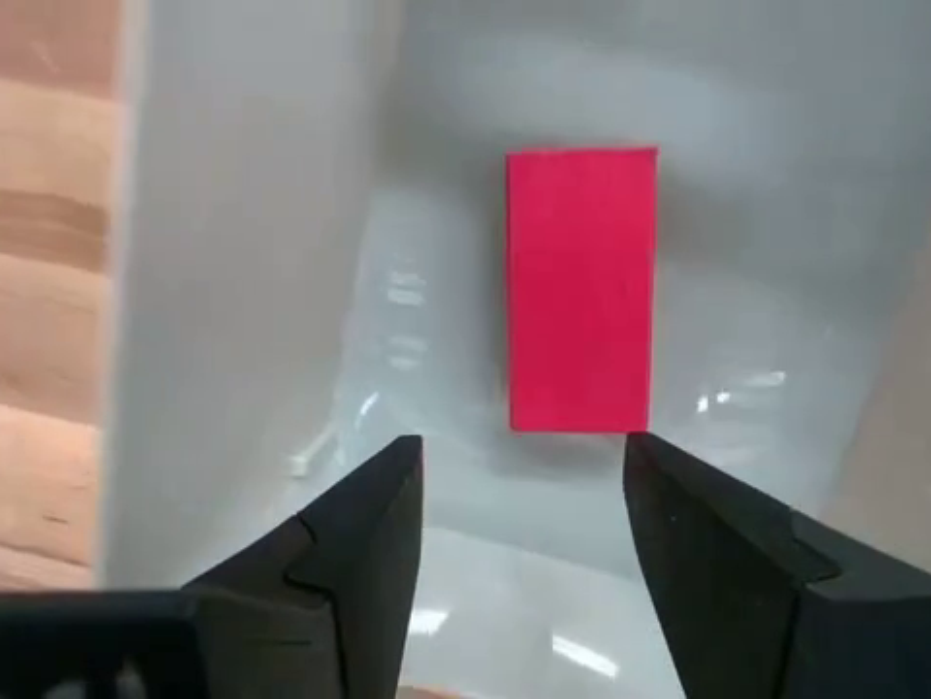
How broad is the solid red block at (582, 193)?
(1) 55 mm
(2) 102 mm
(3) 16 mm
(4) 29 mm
4
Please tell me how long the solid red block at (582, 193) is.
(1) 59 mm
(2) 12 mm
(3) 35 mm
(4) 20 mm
1
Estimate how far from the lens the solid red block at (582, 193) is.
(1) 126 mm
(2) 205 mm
1
